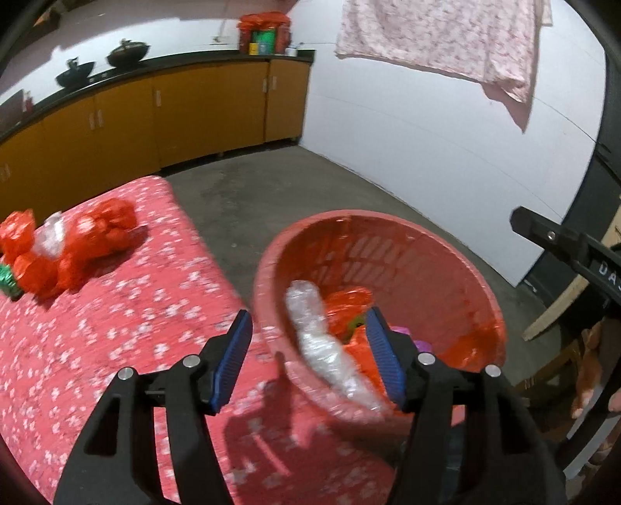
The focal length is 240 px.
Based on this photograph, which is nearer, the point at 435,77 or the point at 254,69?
the point at 435,77

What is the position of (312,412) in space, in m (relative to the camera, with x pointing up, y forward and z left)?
(-0.106, 0.134, -0.002)

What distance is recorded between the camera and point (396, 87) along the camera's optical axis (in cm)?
105.5

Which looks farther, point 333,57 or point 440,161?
point 333,57

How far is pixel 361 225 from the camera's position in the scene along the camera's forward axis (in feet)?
1.041

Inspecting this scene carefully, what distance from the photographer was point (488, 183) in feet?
2.964

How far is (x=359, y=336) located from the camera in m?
0.248

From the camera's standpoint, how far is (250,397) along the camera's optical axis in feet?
0.447

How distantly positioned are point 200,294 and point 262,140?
5.657 feet

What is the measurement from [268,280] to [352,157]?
1.536 meters

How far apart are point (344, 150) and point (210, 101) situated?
97.4cm

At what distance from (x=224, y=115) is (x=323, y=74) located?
0.766 metres

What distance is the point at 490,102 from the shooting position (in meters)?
0.707

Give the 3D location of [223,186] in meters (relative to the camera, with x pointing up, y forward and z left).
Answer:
(0.381, 1.280, 0.493)

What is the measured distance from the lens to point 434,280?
308 millimetres

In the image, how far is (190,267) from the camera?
0.211 meters

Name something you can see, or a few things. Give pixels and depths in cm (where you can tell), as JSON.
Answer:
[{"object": "clear plastic bag", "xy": [322, 346]}, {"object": "red flowered table", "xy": [97, 330]}, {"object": "red plastic basket", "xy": [446, 264], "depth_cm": 28.9}]
